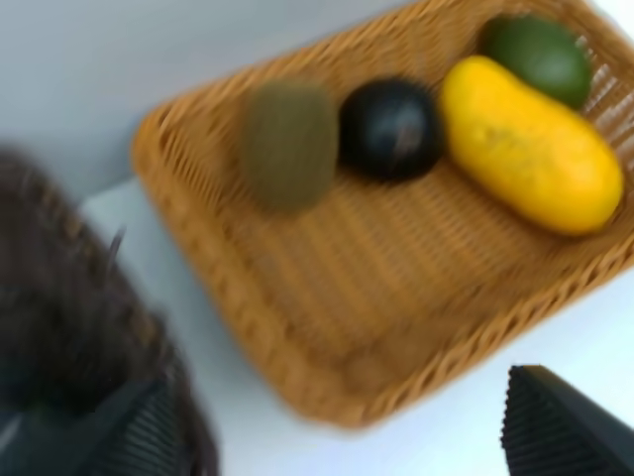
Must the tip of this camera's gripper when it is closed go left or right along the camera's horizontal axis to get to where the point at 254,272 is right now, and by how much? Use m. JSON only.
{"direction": "left", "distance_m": 0.042}

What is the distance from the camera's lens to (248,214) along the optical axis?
35.7cm

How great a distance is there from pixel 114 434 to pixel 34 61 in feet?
0.791

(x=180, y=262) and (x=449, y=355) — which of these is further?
(x=180, y=262)

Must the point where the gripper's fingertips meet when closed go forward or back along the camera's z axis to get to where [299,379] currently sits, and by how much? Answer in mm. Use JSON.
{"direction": "forward", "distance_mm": 149}

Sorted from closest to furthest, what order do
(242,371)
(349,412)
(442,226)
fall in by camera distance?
(349,412) → (242,371) → (442,226)

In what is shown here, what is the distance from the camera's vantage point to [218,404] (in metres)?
0.317

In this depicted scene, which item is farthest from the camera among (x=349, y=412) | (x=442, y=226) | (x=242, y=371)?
(x=442, y=226)

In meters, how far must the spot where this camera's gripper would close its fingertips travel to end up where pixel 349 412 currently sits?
0.150

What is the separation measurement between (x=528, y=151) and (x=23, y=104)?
27.0 cm

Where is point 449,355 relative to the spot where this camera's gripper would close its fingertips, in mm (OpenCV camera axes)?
(58, 24, 164)

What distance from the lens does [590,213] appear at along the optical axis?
345 millimetres

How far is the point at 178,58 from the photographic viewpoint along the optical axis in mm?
328

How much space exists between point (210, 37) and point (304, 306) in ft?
0.515

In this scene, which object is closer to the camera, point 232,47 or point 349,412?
point 349,412

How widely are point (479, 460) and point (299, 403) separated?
11.5 cm

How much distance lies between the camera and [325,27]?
36.9cm

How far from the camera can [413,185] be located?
0.378m

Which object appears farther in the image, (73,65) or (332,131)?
(332,131)

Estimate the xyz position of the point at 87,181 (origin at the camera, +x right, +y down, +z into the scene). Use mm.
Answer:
(-138, -36, 358)

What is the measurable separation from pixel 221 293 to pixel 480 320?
0.132m

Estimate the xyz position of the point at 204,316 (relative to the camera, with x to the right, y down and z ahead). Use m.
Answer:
(-0.065, 0.041, 0.332)

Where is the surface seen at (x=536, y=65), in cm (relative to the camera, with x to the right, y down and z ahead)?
(13.2, -10.9, 37.2)

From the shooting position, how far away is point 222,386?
320mm

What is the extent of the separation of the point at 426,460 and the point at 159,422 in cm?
23.7

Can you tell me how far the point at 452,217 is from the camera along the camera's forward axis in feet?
1.222

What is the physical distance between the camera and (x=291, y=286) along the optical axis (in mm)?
344
